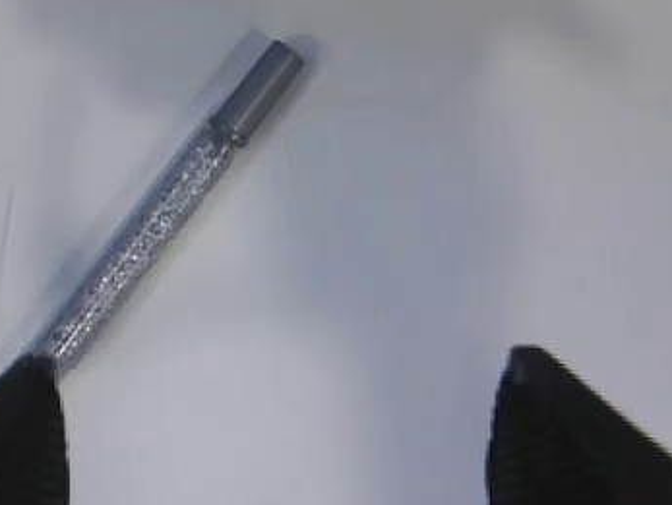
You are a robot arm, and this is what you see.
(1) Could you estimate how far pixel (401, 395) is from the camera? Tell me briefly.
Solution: Around 11.9 in.
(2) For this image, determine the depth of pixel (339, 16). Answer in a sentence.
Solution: I'd say 11.3 in.
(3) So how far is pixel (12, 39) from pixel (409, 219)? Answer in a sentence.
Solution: It comes to 5.2 in.
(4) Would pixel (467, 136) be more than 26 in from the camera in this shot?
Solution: No.
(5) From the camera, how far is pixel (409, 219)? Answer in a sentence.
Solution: It's roughly 11.6 in from the lens.
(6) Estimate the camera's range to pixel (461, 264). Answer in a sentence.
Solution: Its depth is about 11.7 in.
